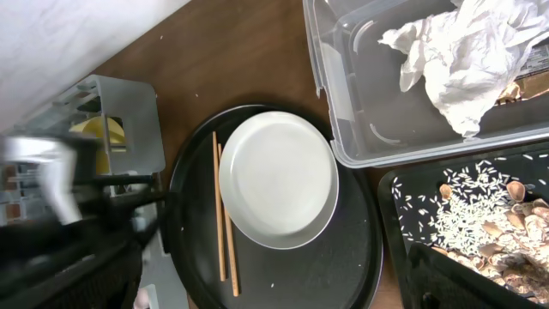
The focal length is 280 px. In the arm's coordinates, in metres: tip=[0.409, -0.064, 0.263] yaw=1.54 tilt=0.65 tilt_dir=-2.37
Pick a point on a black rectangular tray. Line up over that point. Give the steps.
Black rectangular tray: pixel (422, 177)
Where the gripper would land: (382, 184)
Error right in the picture ≈ 0.043 m
Error up in the picture ≈ 0.010 m
Picture right, in the arm's axes = (cos(yaw), sin(yaw)) = (cos(1.54), sin(1.54)) = (0.031, 1.000)
Picture up, in the arm's axes = (-sin(yaw), cos(yaw)) = (-1.000, 0.031)
Move = error right · picture right + error up · picture up = 0.043 · (0.031, 1.000) + 0.010 · (-1.000, 0.031) = (-0.009, 0.043) m
Target = tip + move = (0.409, -0.064) + (-0.009, 0.043) = (0.400, -0.021) m
Length of the move = √((-0.009)² + 0.043²) = 0.044 m
Lined up before the move (within 0.02 m)? 0.044 ≥ 0.02, so no
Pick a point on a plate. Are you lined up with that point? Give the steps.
Plate: pixel (279, 181)
Where the gripper would land: (382, 184)
Error right in the picture ≈ -0.136 m
Error up in the picture ≈ -0.002 m
Picture right, in the arm's axes = (cos(yaw), sin(yaw)) = (cos(1.54), sin(1.54)) = (0.031, 1.000)
Picture up, in the arm's axes = (-sin(yaw), cos(yaw)) = (-1.000, 0.031)
Move = error right · picture right + error up · picture up = -0.136 · (0.031, 1.000) + (-0.002) · (-1.000, 0.031) = (-0.002, -0.136) m
Target = tip + move = (0.409, -0.064) + (-0.002, -0.136) = (0.407, -0.200) m
Length of the move = √((-0.002)² + (-0.136)²) = 0.136 m
Lined up (within 0.02 m)? 0.136 ≥ 0.02, so no
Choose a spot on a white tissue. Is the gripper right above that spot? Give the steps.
White tissue: pixel (466, 46)
Where the gripper would land: (382, 184)
Error right in the picture ≈ 0.080 m
Error up in the picture ≈ 0.136 m
Picture right, in the arm's axes = (cos(yaw), sin(yaw)) = (cos(1.54), sin(1.54)) = (0.031, 1.000)
Picture up, in the arm's axes = (-sin(yaw), cos(yaw)) = (-1.000, 0.031)
Move = error right · picture right + error up · picture up = 0.080 · (0.031, 1.000) + 0.136 · (-1.000, 0.031) = (-0.134, 0.084) m
Target = tip + move = (0.409, -0.064) + (-0.134, 0.084) = (0.275, 0.020) m
Length of the move = √((-0.134)² + 0.084²) = 0.158 m
Lined up (within 0.02 m)? 0.158 ≥ 0.02, so no
